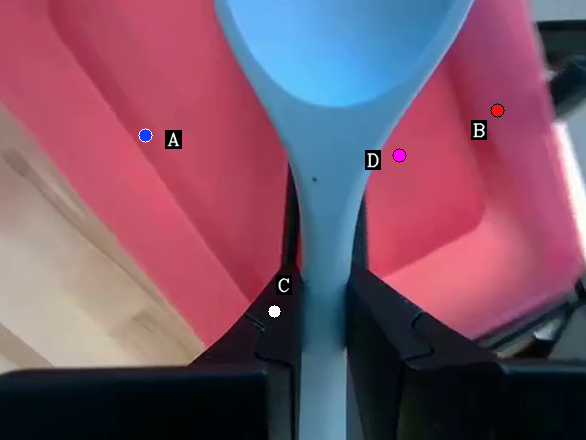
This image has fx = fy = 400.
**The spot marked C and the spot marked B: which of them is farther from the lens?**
the spot marked B

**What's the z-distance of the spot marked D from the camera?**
23.4 cm

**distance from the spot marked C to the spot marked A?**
16.6 cm

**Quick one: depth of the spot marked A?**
21.2 cm

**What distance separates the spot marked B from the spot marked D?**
5.6 cm

